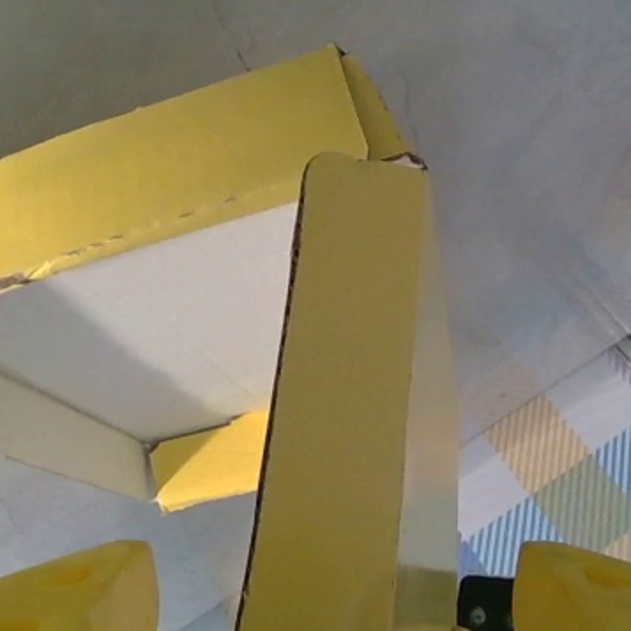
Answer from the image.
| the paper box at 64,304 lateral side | Left. |
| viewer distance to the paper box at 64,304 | 19.0 centimeters. |
